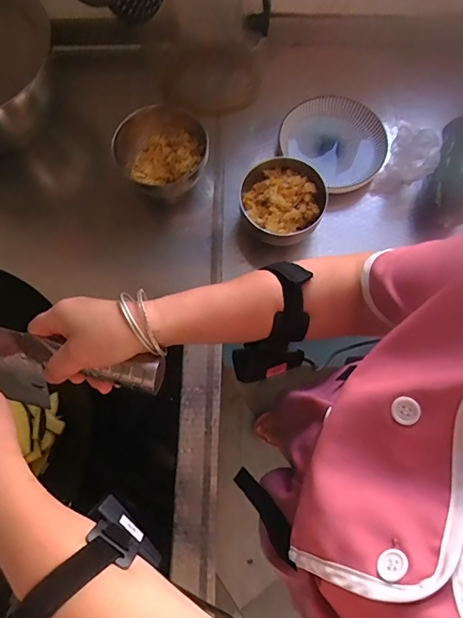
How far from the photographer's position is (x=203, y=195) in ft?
2.430

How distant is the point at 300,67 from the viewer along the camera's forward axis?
91.2 cm

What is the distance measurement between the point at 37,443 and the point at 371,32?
85.7 centimetres

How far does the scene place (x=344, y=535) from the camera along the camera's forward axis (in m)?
0.271

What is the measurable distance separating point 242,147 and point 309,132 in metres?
0.246

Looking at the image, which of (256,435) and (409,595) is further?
(256,435)

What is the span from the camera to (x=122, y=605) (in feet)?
0.852

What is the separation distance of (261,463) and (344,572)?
1.098 m

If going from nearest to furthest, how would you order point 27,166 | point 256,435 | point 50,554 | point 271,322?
point 50,554, point 271,322, point 27,166, point 256,435

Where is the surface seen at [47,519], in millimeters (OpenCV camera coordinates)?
(-127, 145, 300)

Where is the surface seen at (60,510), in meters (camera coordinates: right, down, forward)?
(-0.124, 0.146, 0.316)

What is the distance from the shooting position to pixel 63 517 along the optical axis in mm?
311

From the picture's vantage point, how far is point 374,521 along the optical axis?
0.267 m

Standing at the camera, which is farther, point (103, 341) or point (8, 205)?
point (8, 205)

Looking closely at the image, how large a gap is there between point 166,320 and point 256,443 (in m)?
1.058

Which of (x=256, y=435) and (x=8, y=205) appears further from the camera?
(x=256, y=435)

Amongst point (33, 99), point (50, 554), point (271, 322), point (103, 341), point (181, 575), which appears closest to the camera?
point (50, 554)

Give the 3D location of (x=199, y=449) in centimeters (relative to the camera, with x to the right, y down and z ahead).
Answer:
(-4.6, 20.0, 61.9)

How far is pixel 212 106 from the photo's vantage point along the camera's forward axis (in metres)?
0.841

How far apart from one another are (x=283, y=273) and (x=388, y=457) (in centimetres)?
17.9

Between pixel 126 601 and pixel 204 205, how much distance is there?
60.0cm

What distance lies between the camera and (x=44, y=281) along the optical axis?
952 mm

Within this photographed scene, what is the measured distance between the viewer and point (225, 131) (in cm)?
87.2
